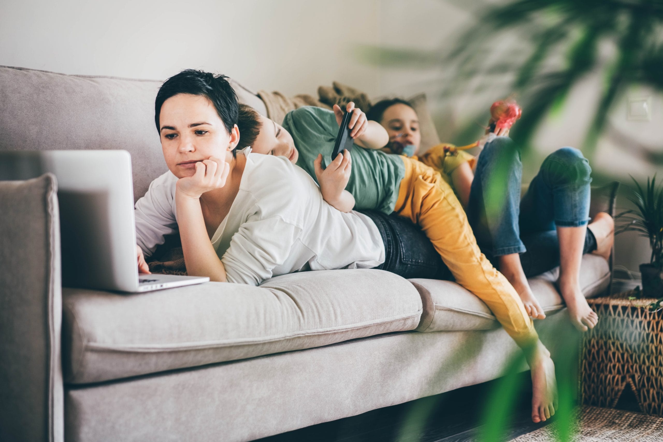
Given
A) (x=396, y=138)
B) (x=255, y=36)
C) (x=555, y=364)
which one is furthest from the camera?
(x=255, y=36)

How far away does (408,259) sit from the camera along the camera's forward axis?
1.35 meters

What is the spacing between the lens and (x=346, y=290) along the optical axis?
1065 millimetres

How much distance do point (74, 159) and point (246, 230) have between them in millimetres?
409

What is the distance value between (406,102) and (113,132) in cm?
113

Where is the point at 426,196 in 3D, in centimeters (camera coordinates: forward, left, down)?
(141, -27, -7)

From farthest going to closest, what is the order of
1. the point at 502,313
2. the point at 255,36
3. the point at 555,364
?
the point at 255,36 > the point at 502,313 > the point at 555,364

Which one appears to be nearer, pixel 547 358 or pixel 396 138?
pixel 547 358

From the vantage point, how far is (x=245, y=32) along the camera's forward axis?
7.13ft

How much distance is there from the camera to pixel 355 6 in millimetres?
1403

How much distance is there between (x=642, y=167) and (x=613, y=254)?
1772 millimetres

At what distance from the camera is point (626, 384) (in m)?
1.44

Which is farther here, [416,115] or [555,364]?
[416,115]

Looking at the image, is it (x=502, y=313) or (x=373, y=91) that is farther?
(x=373, y=91)

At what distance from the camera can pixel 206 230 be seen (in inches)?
42.1

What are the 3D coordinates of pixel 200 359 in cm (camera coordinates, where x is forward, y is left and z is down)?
(85, 23, 24)

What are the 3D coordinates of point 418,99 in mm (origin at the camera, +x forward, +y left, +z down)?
(2045, -366, -512)

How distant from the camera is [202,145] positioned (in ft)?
3.51

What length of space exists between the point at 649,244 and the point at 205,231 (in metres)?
1.87

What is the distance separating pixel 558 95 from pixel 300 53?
230 cm

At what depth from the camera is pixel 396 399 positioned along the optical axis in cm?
115

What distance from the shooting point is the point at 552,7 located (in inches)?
8.8

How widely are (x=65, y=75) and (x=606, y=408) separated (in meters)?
1.83
